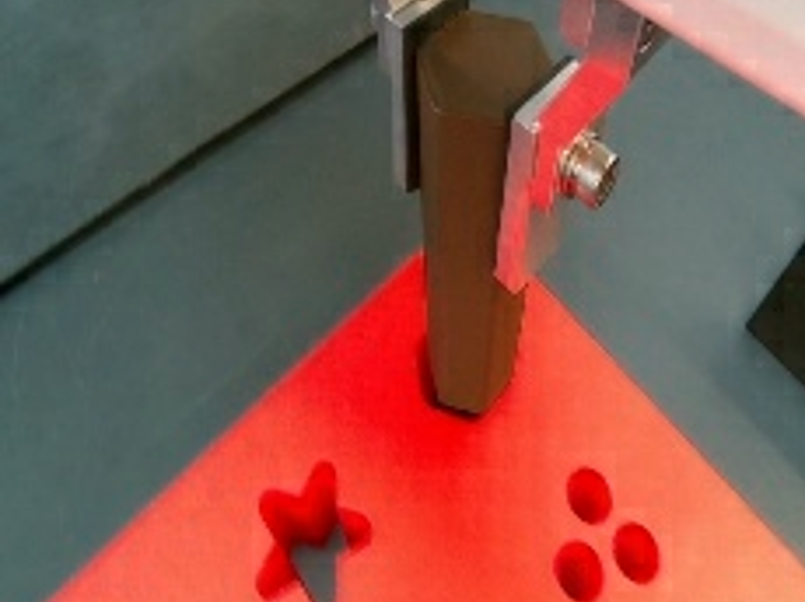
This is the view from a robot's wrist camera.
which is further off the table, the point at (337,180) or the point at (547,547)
the point at (547,547)
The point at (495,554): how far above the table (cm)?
4.9 centimeters
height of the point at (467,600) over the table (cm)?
4.9 centimeters
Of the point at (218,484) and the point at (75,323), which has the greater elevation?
the point at (218,484)
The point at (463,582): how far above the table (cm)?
4.9 centimeters
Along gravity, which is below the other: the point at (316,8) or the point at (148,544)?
the point at (316,8)
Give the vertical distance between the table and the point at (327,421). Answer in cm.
4.9 centimeters
